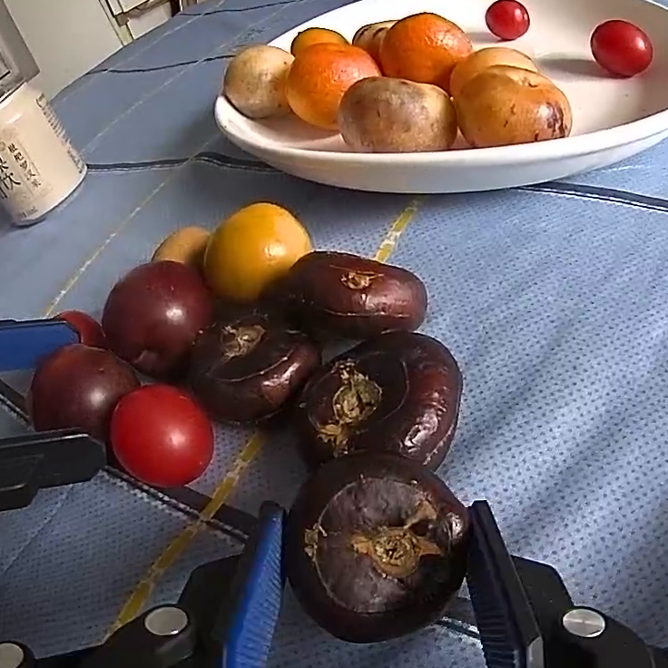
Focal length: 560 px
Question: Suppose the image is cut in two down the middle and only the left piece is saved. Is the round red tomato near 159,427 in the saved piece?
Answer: yes

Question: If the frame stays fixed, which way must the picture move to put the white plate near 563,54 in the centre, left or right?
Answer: left

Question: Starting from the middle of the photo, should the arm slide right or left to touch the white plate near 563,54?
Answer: right

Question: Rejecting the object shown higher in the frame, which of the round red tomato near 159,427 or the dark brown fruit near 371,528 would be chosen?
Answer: the dark brown fruit

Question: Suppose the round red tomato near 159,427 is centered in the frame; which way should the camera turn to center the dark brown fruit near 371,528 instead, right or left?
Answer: right

